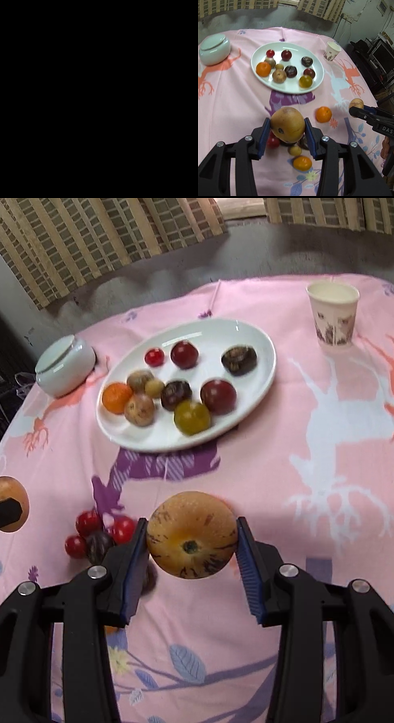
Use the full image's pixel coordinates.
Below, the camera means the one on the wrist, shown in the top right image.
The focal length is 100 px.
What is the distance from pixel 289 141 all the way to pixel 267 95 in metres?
0.18

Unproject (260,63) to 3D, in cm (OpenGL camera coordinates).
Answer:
(-10.3, 10.2, -25.9)

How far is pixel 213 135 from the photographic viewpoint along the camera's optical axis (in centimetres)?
16.5

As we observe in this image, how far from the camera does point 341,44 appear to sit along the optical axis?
114.3 cm

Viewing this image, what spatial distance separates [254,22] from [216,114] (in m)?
0.93

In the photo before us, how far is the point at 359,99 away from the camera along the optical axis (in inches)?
7.06

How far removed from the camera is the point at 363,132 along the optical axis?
0.983 feet

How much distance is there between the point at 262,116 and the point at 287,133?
0.15 metres

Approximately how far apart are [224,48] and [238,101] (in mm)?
208

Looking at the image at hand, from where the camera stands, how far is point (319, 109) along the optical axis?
0.872ft

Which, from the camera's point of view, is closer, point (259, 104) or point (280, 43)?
point (259, 104)

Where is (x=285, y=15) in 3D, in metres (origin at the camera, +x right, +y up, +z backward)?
(-0.080, 0.800, -0.706)

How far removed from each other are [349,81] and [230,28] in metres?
1.09

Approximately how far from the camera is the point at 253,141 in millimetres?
71

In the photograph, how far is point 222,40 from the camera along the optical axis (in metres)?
0.22

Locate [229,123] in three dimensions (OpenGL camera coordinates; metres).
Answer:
(-0.162, -0.066, -0.197)

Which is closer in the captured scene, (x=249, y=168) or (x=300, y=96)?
(x=249, y=168)

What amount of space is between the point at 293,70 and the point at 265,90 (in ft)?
0.35

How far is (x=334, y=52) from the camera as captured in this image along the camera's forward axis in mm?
374

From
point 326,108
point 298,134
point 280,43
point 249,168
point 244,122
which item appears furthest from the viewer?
point 280,43

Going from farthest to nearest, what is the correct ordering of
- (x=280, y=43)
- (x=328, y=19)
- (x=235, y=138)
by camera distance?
(x=328, y=19) → (x=280, y=43) → (x=235, y=138)

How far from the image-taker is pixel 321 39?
525 millimetres
